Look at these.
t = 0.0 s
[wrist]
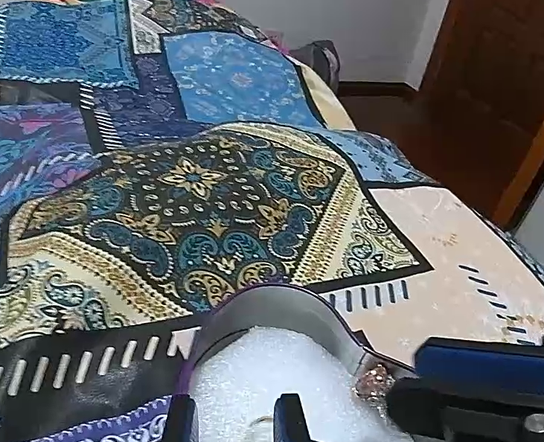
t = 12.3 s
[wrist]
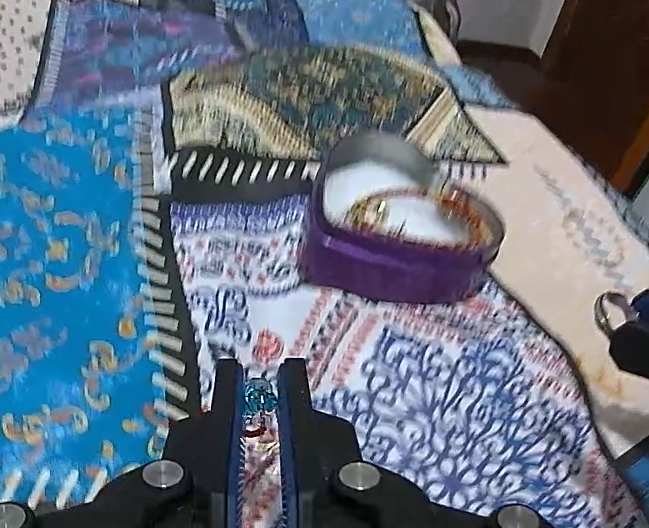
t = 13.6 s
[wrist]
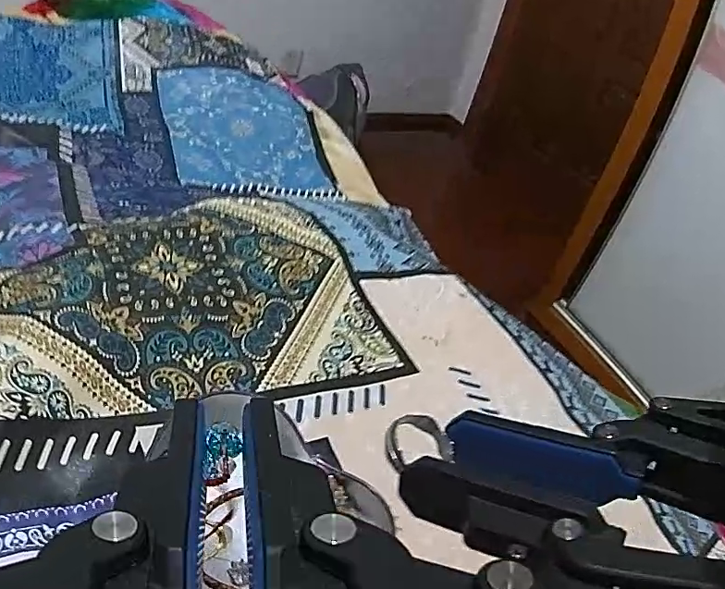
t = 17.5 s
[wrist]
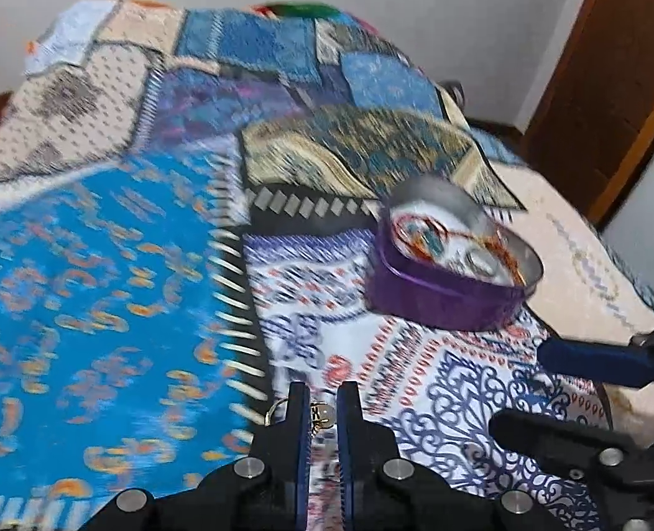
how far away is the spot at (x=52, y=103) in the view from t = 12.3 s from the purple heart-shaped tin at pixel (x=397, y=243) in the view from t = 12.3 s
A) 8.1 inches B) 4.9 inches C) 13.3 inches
C

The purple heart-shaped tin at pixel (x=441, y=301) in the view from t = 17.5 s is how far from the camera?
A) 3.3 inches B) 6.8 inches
B

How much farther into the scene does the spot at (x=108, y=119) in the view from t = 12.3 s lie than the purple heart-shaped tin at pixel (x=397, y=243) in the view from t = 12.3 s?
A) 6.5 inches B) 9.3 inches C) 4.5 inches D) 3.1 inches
D

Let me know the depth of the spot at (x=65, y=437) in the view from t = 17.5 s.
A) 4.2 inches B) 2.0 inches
A

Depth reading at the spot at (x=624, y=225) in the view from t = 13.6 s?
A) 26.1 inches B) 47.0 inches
B

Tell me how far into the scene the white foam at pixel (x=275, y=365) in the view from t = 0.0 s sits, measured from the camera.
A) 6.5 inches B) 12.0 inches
A

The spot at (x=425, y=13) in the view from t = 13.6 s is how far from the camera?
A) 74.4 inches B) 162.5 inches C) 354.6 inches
A

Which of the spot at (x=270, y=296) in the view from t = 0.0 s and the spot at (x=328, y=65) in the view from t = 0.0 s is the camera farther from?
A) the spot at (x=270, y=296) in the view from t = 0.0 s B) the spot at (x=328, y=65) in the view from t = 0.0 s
B

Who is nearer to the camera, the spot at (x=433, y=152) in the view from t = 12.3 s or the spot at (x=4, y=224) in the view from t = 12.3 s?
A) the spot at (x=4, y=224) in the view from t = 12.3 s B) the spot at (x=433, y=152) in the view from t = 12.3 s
A

